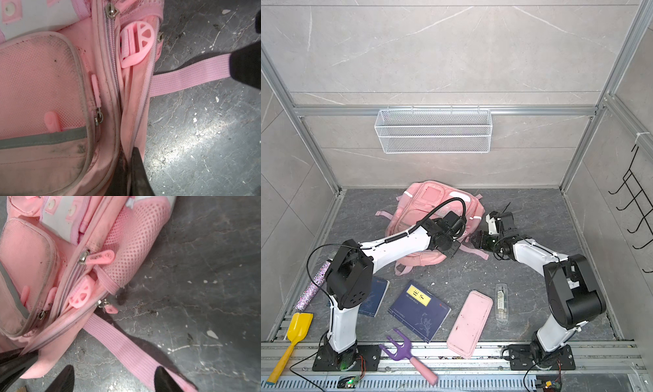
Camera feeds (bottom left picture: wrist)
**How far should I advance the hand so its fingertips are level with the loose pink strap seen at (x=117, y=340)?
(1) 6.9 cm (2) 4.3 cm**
(1)

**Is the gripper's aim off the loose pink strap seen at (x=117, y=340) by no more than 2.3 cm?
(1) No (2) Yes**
(1)

